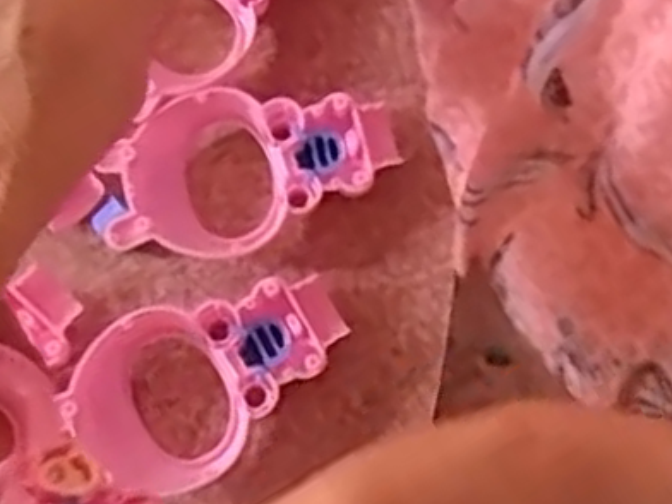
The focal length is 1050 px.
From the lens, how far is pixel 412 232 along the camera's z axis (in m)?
0.384

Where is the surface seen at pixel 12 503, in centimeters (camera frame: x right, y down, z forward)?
(-7.6, 5.9, 25.3)

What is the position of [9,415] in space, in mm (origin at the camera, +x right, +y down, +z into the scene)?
(-78, 39, 257)

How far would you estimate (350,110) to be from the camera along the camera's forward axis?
37.4 cm

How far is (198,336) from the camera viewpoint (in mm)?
369

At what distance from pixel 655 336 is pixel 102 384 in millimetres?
181

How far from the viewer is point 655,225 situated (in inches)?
11.93

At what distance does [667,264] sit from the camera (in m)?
0.311

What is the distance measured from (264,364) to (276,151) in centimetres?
7.6

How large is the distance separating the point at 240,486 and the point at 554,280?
12.8cm

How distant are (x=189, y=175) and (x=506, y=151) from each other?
131 millimetres

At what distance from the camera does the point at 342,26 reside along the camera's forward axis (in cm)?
40.1

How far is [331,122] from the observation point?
0.377 metres

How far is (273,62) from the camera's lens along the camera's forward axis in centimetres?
39.8

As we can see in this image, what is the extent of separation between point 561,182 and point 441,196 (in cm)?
6.9

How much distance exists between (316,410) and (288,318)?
0.035 m

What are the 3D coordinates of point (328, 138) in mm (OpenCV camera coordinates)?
(-3, -41, 378)

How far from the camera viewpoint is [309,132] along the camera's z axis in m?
0.377
